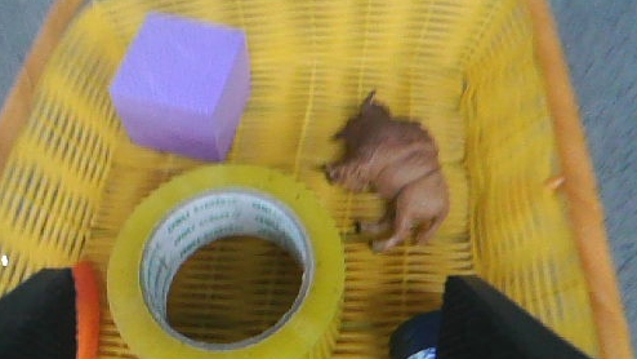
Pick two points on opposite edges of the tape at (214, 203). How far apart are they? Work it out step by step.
Physical size ≈ 10.9 cm
Edge pixels: (107, 276), (340, 299)
Size in pixels = √((340 - 107)² + (299 - 276)²) = 234 px
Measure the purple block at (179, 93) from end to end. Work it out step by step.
Physical size ≈ 7.7 cm
Edge pixels: (167, 150), (195, 20)
Size in pixels = √((195 - 167)² + (150 - 20)²) = 133 px
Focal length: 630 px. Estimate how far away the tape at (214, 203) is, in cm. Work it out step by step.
Distance = focal length × physical size / size in pixels = 630 × 10.9 / 234 = 29.3 cm
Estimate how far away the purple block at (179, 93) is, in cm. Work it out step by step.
Distance = focal length × physical size / size in pixels = 630 × 7.7 / 133 = 36.5 cm
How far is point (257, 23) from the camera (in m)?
0.406
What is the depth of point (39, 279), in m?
0.105
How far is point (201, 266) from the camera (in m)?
0.352
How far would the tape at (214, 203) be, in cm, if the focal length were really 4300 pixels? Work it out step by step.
Distance = focal length × physical size / size in pixels = 4300 × 10.9 / 234 = 200.3 cm
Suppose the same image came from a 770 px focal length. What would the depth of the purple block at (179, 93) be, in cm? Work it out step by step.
Distance = focal length × physical size / size in pixels = 770 × 7.7 / 133 = 44.6 cm
